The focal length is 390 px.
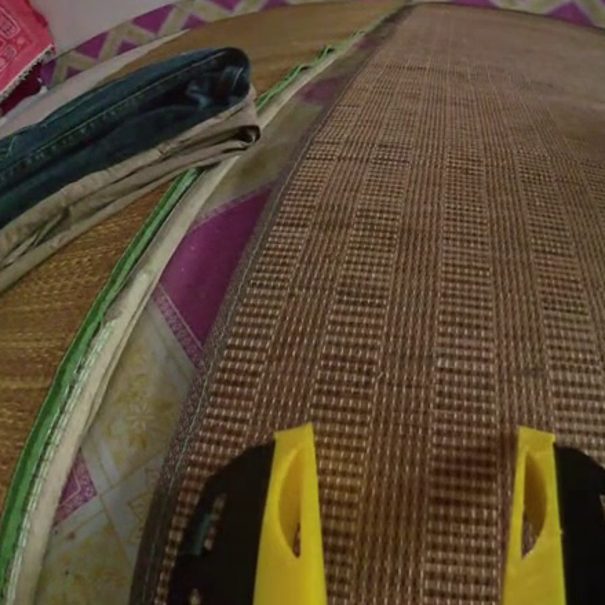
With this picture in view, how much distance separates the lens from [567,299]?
0.24 metres

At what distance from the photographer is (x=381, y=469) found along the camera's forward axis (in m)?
0.19

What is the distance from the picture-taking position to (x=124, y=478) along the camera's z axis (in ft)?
0.80

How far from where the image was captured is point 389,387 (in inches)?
8.79

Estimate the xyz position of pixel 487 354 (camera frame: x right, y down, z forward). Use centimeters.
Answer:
(11.4, 2.9, 22.3)

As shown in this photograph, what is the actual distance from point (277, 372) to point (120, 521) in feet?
0.47

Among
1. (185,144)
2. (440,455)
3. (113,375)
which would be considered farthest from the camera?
(185,144)

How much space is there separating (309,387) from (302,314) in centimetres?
6.0

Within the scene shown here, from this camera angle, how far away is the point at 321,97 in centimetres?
61.6

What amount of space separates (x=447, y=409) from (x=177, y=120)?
41.7 cm

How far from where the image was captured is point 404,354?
23.7 cm

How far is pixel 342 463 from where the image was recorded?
0.648ft

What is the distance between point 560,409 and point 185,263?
33.8 centimetres

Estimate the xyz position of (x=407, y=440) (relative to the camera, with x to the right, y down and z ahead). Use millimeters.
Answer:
(56, 74, 197)

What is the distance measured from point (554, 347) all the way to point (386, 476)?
5.56 inches

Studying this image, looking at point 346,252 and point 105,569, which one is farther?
point 346,252

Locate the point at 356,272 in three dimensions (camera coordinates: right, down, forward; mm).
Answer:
(39, -23, 298)

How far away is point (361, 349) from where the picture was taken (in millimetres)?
247

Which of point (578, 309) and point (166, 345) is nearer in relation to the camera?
point (578, 309)

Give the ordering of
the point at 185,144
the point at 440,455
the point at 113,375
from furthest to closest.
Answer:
the point at 185,144 → the point at 113,375 → the point at 440,455

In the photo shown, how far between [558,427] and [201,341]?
260 millimetres

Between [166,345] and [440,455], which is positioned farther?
[166,345]

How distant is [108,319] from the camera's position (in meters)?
0.32
